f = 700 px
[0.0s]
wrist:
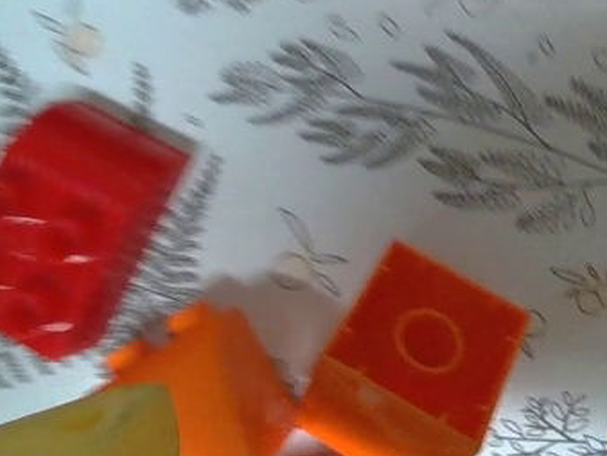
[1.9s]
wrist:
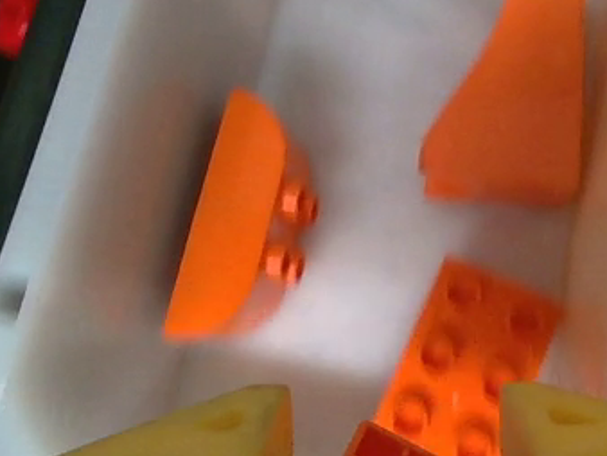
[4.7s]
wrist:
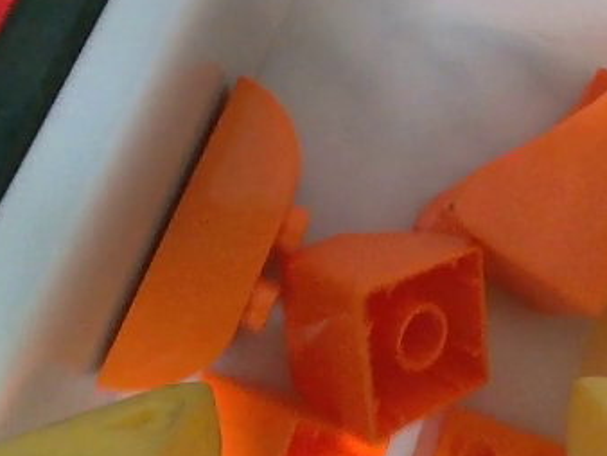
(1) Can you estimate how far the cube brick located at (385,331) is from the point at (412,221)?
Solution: 50 mm
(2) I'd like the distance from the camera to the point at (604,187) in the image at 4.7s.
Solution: 138 mm
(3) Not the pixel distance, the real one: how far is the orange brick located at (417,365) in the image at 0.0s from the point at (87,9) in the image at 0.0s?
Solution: 112 mm
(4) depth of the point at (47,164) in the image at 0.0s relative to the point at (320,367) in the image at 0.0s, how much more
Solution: 24 mm
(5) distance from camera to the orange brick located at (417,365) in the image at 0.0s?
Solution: 126 mm
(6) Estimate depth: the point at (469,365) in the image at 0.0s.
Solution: 127 mm
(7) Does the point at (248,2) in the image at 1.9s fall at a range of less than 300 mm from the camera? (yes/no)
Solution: yes
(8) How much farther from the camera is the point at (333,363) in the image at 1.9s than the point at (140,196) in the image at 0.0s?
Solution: 49 mm
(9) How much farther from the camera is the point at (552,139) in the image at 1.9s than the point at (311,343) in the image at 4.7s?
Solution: 25 mm
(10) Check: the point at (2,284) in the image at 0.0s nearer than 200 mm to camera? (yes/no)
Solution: yes
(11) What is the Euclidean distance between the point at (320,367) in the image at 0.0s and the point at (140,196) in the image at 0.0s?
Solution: 52 mm
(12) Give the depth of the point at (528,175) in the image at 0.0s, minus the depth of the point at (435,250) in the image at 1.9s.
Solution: -49 mm
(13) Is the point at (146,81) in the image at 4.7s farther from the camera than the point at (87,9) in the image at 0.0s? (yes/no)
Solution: no
